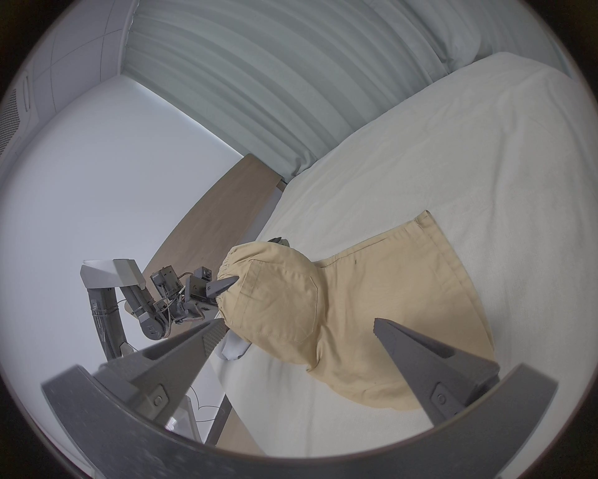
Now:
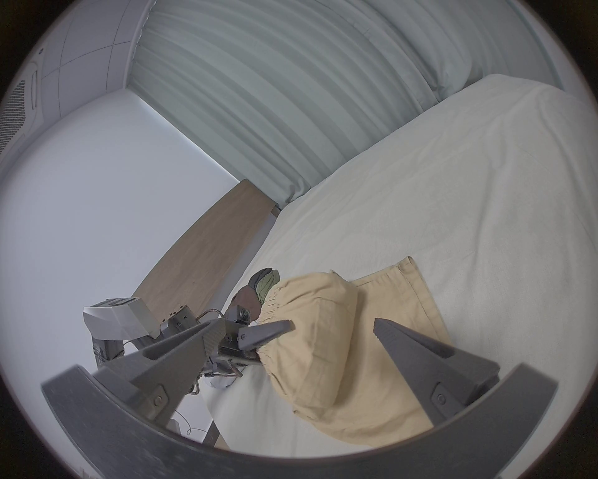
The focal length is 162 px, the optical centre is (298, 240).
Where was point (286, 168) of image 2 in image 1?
[291, 141]
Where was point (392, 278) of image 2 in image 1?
[410, 232]
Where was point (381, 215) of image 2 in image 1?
[394, 176]
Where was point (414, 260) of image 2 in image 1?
[431, 215]
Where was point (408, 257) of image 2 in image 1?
[426, 211]
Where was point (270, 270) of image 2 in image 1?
[279, 240]
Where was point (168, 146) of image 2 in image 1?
[169, 125]
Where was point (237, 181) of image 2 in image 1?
[241, 155]
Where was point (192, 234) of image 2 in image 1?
[198, 211]
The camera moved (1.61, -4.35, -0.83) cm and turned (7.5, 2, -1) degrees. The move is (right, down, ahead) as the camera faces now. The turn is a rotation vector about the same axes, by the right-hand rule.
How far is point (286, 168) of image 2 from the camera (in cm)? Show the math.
Match in image 1: (291, 141)
Lens distortion: too large to triangulate
Estimated depth ~ 127.0 cm
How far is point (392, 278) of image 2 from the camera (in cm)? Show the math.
Match in image 1: (410, 232)
Lens distortion: too large to triangulate
Estimated depth ~ 24.6 cm
